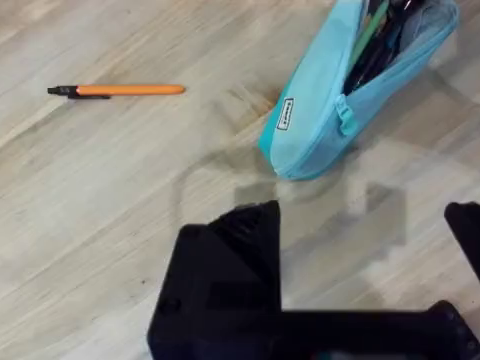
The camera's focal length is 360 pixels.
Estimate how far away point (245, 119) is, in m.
0.41
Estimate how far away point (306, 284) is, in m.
0.41
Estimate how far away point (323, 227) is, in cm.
41.0
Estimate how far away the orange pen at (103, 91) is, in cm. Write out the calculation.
Actual span: about 14.7 cm
Edges: (48, 92), (184, 91)
Span in pixels = sqrt((184 - 48)^2 + (92 - 91)^2) = 136 px
Depth = focal length * actual span / span in pixels = 360 * 14.7 / 136 = 38.9 cm
